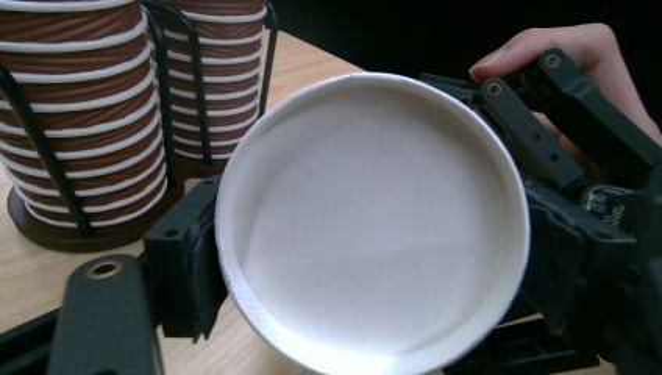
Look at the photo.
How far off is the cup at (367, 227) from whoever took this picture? 8.2 cm.
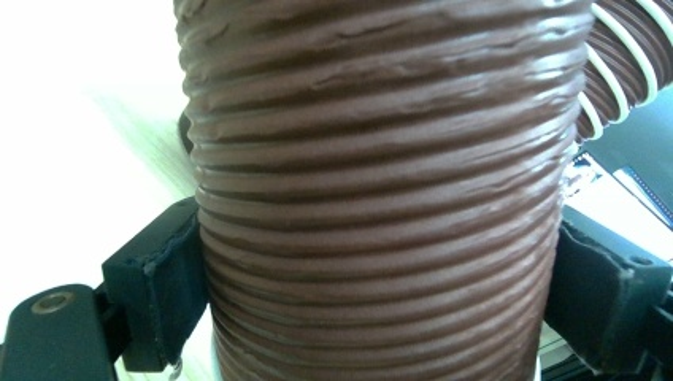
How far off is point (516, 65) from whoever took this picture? 4.8 cm.
